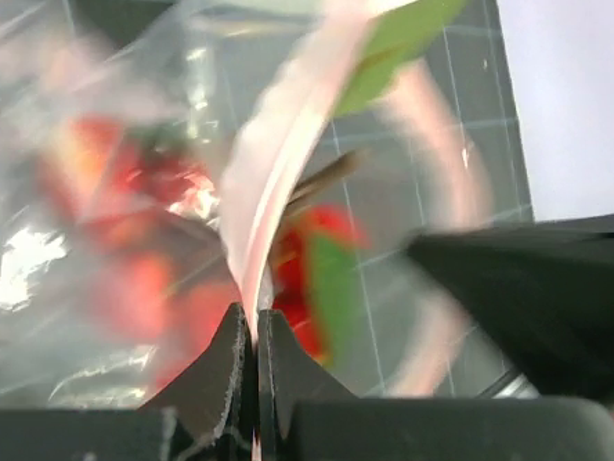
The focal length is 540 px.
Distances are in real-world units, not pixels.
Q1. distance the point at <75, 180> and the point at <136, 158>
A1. Looks like 4.2 centimeters.

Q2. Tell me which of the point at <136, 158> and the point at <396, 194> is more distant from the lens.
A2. That's the point at <396, 194>.

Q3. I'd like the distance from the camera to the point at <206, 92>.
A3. Depth: 37.7 centimeters.

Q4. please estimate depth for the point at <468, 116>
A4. 62.7 centimeters.

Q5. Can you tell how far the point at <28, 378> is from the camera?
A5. Estimated at 27.8 centimeters.

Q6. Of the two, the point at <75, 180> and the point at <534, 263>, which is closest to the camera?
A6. The point at <534, 263> is nearer the lens.

